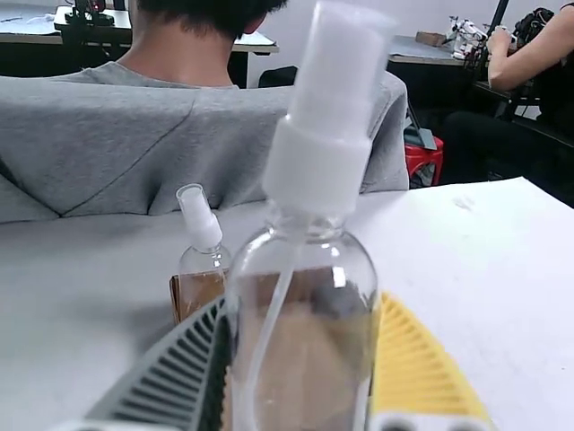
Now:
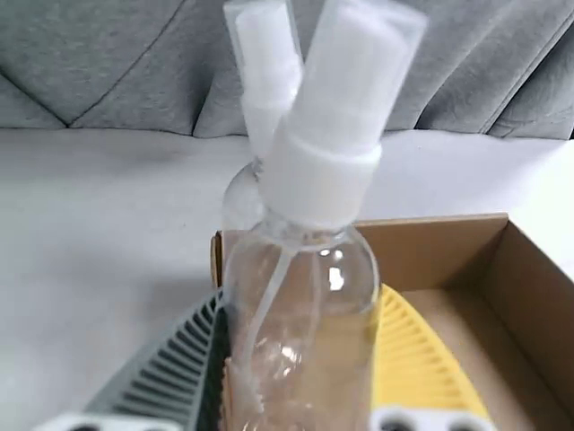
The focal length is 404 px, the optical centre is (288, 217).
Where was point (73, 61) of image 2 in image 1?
[74, 185]
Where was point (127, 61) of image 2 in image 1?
[109, 182]
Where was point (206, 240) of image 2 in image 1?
[164, 283]
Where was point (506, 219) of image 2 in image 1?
hidden
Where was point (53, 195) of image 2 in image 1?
[58, 265]
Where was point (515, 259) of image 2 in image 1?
hidden
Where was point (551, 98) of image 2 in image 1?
[384, 168]
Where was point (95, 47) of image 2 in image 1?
[90, 177]
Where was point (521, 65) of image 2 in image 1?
hidden
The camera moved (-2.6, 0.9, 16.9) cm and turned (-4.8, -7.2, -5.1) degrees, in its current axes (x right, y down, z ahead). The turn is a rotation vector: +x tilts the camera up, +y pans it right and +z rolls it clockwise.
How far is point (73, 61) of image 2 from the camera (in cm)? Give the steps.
Match in image 1: (74, 185)
Lens distortion: small
Corrected for the turn = (74, 185) rotated by (4.8, 7.2, 5.1) degrees = (138, 137)
Disparity in y = 137 - 61 = 76 px
Pixels from centre = 137 - 217 = -80 px
Depth = (focal length × move down - pixels from centre × move ahead) / disparity = (404 × 0.9 - (-80) × 16.9) / 76 = (363.6 - (-1352)) / 76 = 1715.6 / 76 = 22.6 cm
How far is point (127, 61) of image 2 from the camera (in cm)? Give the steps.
Match in image 1: (109, 182)
Lens distortion: small
Corrected for the turn = (109, 182) rotated by (4.8, 7.2, 5.1) degrees = (170, 137)
Disparity in y = 137 - 61 = 76 px
Pixels from centre = 137 - 217 = -80 px
Depth = (focal length × move down - pixels from centre × move ahead) / disparity = (404 × 0.9 - (-80) × 16.9) / 76 = (363.6 - (-1352)) / 76 = 1715.6 / 76 = 22.6 cm
